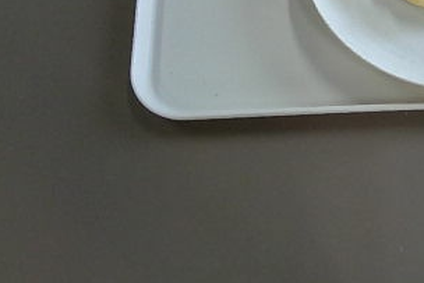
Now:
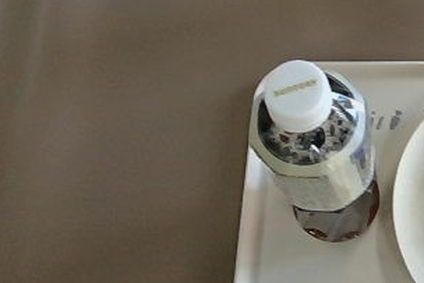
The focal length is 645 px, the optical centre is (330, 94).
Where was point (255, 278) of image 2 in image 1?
[157, 45]
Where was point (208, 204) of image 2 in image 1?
out of view
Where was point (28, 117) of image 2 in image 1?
out of view
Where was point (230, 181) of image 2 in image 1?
out of view
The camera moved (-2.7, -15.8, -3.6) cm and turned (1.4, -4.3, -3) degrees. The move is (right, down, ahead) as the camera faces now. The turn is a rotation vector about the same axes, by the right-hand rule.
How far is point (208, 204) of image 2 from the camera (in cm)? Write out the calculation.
Match in image 1: out of view, so can't triangulate
Depth ≈ 49.7 cm
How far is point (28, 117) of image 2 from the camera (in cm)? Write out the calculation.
Match in image 1: out of view, so can't triangulate
Depth ≈ 54.0 cm
